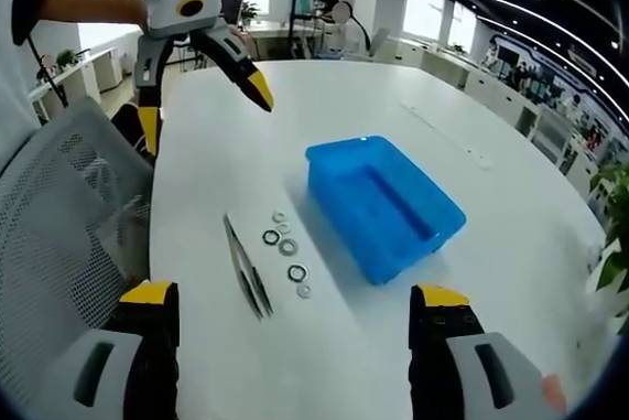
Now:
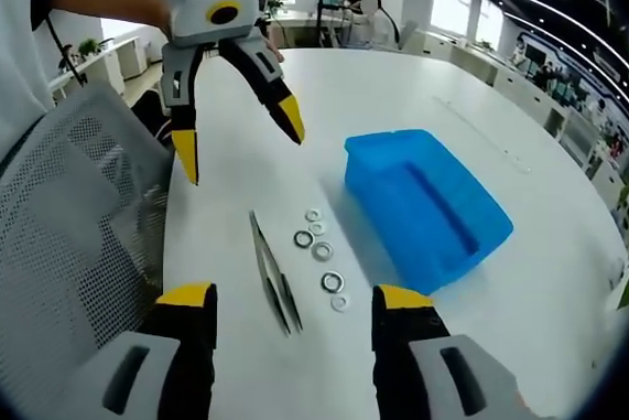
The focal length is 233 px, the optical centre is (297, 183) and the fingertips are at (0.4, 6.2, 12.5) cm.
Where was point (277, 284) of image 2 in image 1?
[249, 276]
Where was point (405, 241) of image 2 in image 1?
[359, 235]
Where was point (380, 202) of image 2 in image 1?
[337, 202]
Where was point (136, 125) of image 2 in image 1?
[116, 137]
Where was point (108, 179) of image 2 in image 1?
[92, 187]
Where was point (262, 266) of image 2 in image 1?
[236, 261]
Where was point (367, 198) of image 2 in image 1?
[327, 200]
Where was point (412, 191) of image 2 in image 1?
[370, 191]
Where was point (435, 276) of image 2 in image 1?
[391, 265]
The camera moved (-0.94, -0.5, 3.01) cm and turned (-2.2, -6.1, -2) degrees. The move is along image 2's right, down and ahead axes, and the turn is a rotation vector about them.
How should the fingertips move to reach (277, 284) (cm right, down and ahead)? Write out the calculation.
Same point in image 1: (249, 276)
Lens distortion: small
Without the rotation = (249, 276) rotated by (2.2, 6.1, 2) degrees = (272, 263)
Disparity in y = 263 − 284 = -21 px
Pixels from centre = 263 − 183 = 80 px
Depth = (focal length × move down − pixels from centre × move ahead) ÷ disparity = (233 × (-0.5) − 80 × 3.01) ÷ (-21) = (-116.5 − 240.8) ÷ (-21) = -357.3 ÷ (-21) = 17.0 cm
Right of the camera ≈ -1.6 cm
Down from the camera ≈ 8.0 cm
From the fingertips = (right, down, depth) − fingertips = (-1.6, 8.0, 17.0) − (0.4, 6.2, 12.5) = (-2.0, 1.8, 4.5) cm
Would closing now pinch that exact spot? no
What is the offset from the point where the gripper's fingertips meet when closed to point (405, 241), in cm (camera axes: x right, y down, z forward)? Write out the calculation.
Same point in image 1: (359, 235)
Lens distortion: too large to triangulate
Depth ≈ 16.5 cm
Right of the camera ≈ 8.5 cm
Down from the camera ≈ 4.6 cm
From the fingertips = (right, down, depth) − fingertips = (8.5, 4.6, 16.5) − (0.4, 6.2, 12.5) = (8.1, -1.6, 4.0) cm
Would closing now pinch that exact spot? no
